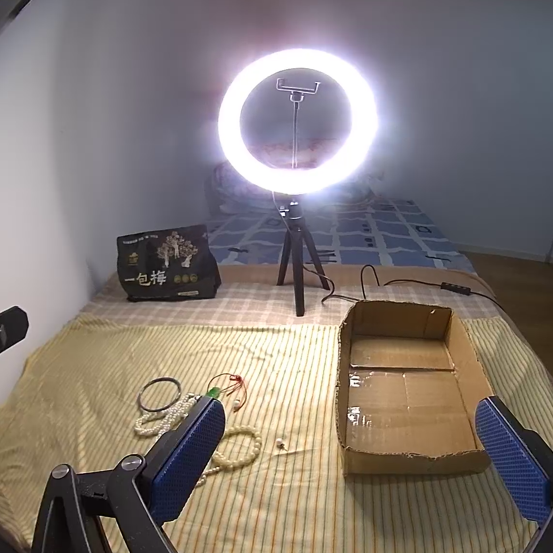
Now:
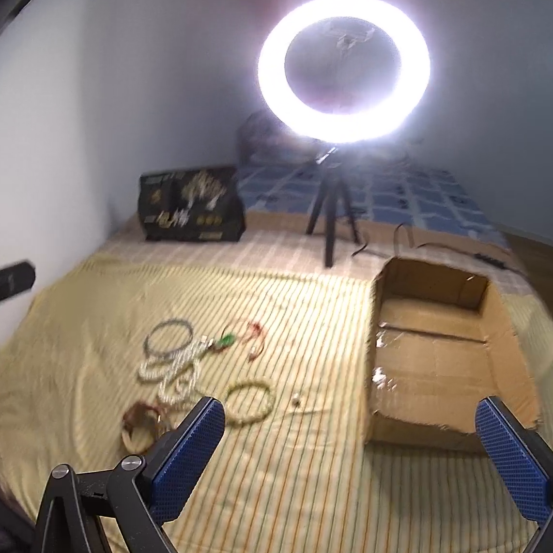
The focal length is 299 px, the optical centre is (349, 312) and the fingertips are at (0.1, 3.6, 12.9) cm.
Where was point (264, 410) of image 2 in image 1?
[252, 455]
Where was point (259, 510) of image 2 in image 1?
[256, 543]
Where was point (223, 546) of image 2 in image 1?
out of view
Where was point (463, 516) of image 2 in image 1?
[444, 532]
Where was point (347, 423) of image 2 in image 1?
[328, 459]
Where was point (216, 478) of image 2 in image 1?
[215, 517]
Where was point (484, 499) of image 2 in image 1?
[463, 515]
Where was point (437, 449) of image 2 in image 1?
[412, 474]
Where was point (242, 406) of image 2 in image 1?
[232, 453]
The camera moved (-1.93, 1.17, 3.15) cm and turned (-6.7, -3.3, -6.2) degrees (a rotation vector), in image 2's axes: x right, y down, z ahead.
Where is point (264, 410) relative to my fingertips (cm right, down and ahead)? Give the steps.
Match in image 1: (252, 455)
Lens distortion: too large to triangulate
Depth by eye ≈ 28.0 cm
Right of the camera ≈ -8.6 cm
Down from the camera ≈ 9.9 cm
From the fingertips = (right, down, depth) - fingertips = (-8.6, 9.9, 28.0) - (0.1, 3.6, 12.9) = (-8.7, 6.3, 15.1) cm
Between the fingers? no
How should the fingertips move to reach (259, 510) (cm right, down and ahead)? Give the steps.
Match in image 1: (256, 543)
Lens distortion: too large to triangulate
Depth by eye ≈ 20.4 cm
Right of the camera ≈ -7.7 cm
Down from the camera ≈ 16.8 cm
From the fingertips = (right, down, depth) - fingertips = (-7.7, 16.8, 20.4) - (0.1, 3.6, 12.9) = (-7.8, 13.2, 7.5) cm
Between the fingers? no
